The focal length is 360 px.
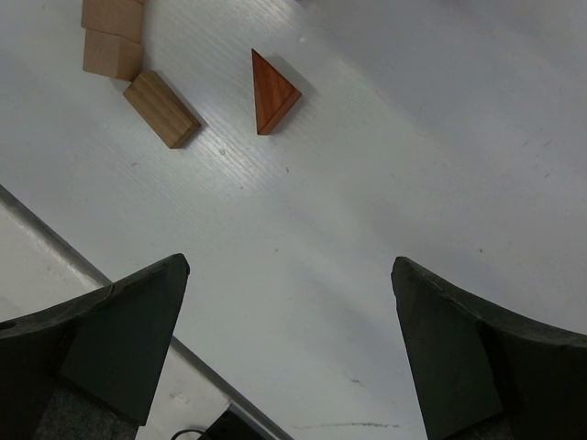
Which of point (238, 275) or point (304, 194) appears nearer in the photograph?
point (304, 194)

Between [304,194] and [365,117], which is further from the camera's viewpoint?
[304,194]

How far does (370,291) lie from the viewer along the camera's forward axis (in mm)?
301

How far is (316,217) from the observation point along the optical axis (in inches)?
11.66

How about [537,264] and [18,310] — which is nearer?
[537,264]

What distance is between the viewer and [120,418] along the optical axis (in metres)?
0.098

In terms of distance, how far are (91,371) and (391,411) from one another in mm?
303

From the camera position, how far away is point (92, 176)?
326mm

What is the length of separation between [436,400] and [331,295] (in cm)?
20.8

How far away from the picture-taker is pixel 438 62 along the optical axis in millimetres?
256

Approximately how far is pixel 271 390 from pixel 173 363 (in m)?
0.098

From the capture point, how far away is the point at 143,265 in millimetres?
336

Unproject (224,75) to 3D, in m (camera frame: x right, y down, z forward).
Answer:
(-0.061, -0.113, 0.286)

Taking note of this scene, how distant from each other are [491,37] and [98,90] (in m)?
0.312

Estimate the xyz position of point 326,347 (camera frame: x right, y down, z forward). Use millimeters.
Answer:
(23, 115, 319)

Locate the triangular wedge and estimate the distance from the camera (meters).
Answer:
(272, 90), 0.253 meters

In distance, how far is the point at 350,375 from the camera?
1.051 ft

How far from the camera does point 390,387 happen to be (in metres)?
0.316
